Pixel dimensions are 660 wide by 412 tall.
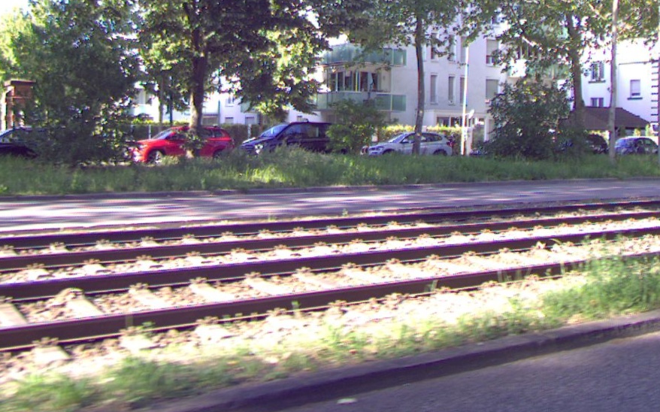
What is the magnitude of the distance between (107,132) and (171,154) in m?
3.96

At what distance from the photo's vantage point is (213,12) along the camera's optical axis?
25.8 meters

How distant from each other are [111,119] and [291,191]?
6385 mm

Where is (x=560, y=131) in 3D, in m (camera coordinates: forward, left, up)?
(31.87, -9.58, 3.08)

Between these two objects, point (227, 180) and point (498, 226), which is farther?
point (227, 180)

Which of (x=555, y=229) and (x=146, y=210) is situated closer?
(x=555, y=229)

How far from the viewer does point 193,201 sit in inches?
576

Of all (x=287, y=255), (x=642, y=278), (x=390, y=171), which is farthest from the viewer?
(x=390, y=171)

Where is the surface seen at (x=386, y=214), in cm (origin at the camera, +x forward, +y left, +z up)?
(1303, -95, -13)

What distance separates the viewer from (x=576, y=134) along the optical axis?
3234 cm

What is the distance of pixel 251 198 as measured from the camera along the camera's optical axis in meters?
15.5

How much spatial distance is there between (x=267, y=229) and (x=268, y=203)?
9.84 feet

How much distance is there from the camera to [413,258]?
9080mm

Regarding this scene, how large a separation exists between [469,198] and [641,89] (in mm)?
61724

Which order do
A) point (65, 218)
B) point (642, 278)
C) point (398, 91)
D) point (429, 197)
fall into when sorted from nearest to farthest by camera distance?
1. point (642, 278)
2. point (65, 218)
3. point (429, 197)
4. point (398, 91)

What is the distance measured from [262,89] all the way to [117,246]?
113ft

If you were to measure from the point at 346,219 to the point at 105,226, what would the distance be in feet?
13.6

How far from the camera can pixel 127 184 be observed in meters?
18.2

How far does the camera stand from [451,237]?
971 cm

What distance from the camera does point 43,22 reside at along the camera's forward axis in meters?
50.2

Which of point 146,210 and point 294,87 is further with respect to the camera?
point 294,87

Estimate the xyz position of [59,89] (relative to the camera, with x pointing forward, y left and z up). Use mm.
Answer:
(21271, 8079, 3325)

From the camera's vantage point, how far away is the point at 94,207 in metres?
13.0
